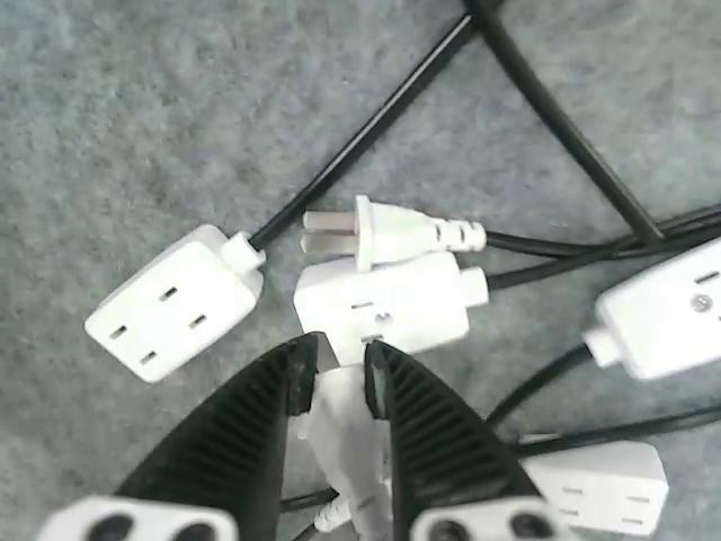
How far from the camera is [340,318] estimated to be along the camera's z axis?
152 mm

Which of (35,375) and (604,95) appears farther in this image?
(35,375)

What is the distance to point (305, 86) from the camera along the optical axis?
14.1 cm

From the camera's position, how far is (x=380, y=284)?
148mm

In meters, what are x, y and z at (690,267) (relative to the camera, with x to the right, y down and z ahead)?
(0.093, -0.001, 0.150)

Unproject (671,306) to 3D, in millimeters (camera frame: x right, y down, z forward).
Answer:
(88, 10, 150)

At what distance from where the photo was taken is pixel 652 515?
18.5cm

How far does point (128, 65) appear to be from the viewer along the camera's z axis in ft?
0.453

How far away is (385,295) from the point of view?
150 millimetres

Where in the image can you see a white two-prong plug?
[344,433]

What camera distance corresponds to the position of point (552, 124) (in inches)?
5.71

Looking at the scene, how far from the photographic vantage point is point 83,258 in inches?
6.44

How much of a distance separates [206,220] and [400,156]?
0.063 m

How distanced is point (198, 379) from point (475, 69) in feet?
0.458

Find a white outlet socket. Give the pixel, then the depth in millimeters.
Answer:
(383, 306), 151 millimeters

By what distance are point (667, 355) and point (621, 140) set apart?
6.5cm

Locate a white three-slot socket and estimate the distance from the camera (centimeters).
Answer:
(175, 298), 14.9 centimeters

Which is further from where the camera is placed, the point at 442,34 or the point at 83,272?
the point at 83,272

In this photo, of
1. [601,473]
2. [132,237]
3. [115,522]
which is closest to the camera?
[115,522]

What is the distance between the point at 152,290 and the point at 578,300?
0.135 meters
